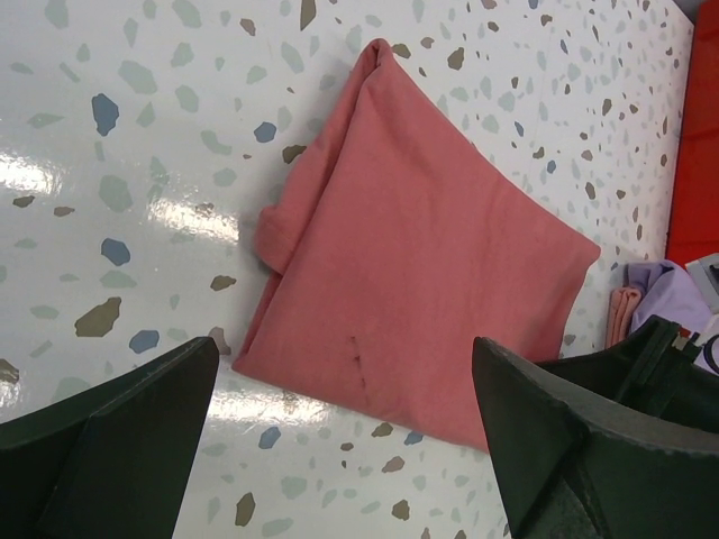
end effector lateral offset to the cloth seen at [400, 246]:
right 0.032 metres
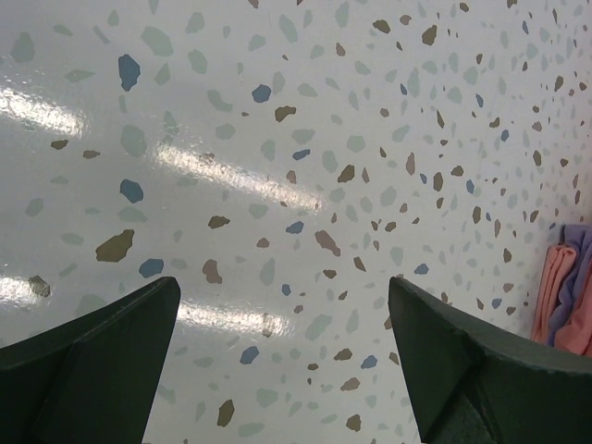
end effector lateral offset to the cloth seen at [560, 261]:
right 0.334 metres
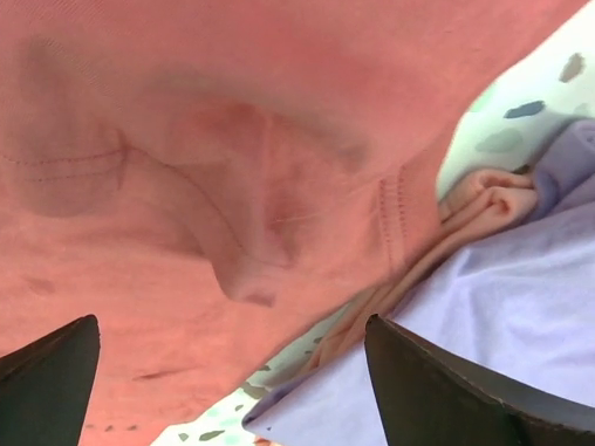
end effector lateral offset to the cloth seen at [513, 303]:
right 0.125 metres
